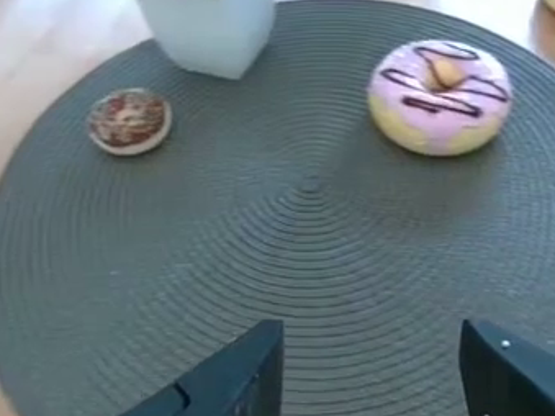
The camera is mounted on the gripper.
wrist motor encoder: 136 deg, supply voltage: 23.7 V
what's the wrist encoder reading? The wrist encoder reads 136 deg.
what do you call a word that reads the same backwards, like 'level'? It's called a palindrome.
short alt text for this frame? Toy donut on a dark placemat
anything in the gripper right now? No, it's empty
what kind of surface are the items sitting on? They're on a round, dark grey mat with a ridged circular pattern.
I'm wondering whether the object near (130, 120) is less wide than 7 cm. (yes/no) Yes
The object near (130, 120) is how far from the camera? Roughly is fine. 32 cm
